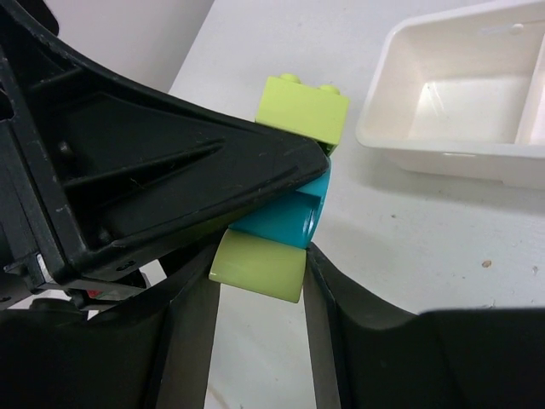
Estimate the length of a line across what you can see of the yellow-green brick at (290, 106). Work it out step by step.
Actual size ~ 3.1 cm
Edge pixels: (261, 97), (343, 124)
Size in pixels = sqrt((343 - 261)**2 + (124 - 97)**2) = 86 px
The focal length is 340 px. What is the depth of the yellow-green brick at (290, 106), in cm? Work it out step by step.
Depth = focal length * actual size / size in pixels = 340 * 3.1 / 86 = 12.3 cm
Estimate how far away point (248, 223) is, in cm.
12.3
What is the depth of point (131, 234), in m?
0.088
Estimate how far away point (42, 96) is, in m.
0.099
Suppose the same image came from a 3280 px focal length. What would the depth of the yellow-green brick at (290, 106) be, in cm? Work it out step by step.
Depth = focal length * actual size / size in pixels = 3280 * 3.1 / 86 = 118.2 cm
